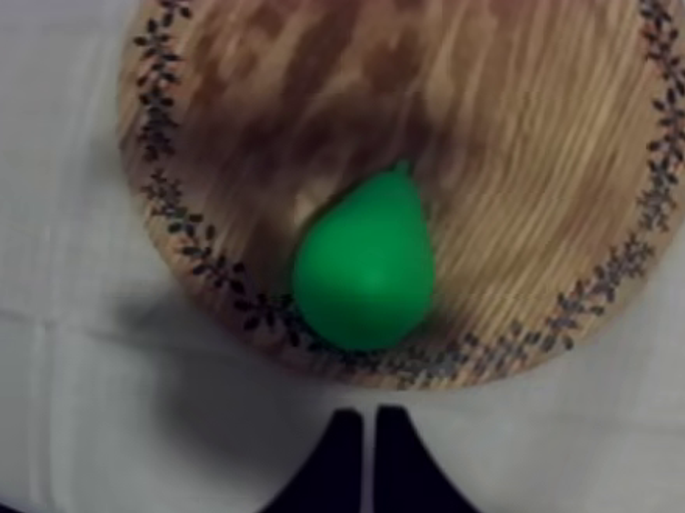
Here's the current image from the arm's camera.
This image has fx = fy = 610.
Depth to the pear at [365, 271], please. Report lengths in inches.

10

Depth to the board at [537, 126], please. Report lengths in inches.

11

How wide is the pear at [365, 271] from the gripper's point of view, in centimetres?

6

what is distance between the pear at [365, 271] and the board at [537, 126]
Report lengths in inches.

5

